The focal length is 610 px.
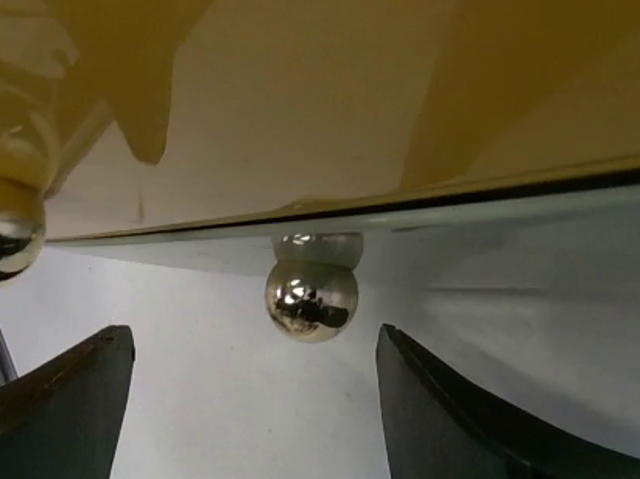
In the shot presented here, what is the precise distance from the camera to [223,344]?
27.2cm

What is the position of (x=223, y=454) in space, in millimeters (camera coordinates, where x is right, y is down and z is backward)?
(-42, 93, -256)

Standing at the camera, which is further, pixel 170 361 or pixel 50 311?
pixel 50 311

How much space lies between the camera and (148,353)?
1.058 ft

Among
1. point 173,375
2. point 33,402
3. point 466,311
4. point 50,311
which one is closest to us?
point 33,402

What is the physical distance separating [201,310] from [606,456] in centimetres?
23.4

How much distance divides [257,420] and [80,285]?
224mm

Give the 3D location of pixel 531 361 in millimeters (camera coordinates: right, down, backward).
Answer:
(57, 33, -166)

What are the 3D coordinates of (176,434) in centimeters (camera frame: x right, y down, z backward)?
(-6.9, 9.5, -28.7)

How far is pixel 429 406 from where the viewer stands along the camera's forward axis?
10.0cm

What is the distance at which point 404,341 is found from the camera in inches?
5.31

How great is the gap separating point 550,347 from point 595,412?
2.0 centimetres

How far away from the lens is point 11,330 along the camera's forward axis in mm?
519

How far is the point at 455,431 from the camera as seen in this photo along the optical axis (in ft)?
0.282

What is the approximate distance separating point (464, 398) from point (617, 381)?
0.070 m

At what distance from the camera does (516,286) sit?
173 mm

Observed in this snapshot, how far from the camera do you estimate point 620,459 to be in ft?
0.245

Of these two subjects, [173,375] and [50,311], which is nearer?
[173,375]

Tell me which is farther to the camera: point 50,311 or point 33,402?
point 50,311

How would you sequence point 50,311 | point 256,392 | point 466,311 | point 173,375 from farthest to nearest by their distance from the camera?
point 50,311
point 173,375
point 256,392
point 466,311

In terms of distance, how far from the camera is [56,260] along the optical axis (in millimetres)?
458

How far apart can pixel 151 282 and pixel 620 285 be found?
24.7 cm
